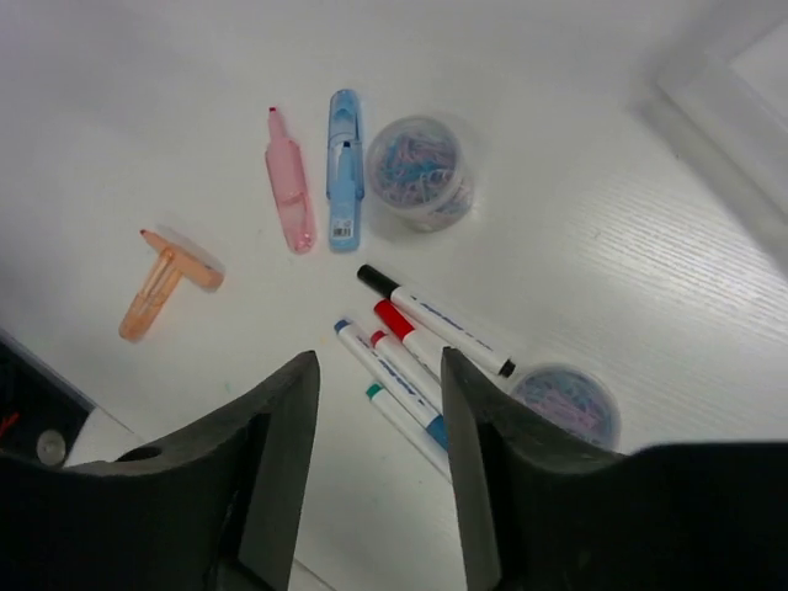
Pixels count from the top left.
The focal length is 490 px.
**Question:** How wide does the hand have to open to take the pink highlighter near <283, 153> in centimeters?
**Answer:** 2.5 cm or so.

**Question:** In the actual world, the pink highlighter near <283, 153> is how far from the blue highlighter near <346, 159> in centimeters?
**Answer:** Best guess: 5.1 cm.

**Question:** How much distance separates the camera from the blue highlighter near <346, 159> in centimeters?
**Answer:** 34.9 cm from the camera.

